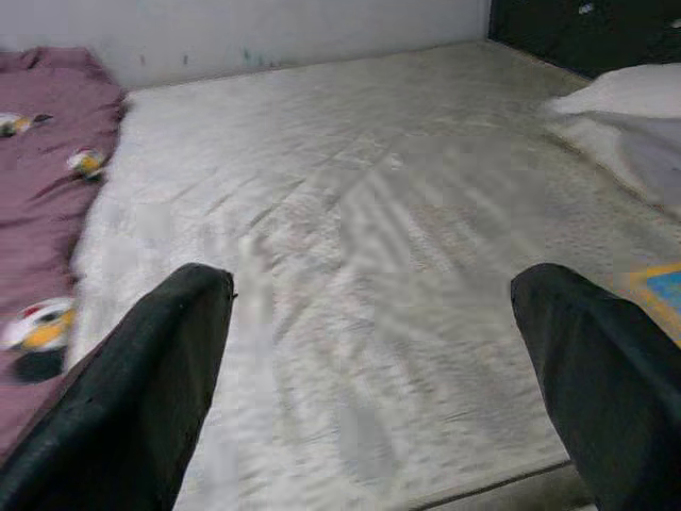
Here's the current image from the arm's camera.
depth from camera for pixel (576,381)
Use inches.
Around 3.1 in.
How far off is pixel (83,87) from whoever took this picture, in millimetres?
Around 1102 mm.
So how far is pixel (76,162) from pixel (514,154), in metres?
Around 0.871 m.
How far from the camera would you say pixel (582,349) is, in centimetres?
Around 7.7 cm.
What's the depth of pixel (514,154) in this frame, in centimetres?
Around 86.2 cm.
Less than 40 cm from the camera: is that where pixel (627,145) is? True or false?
False.
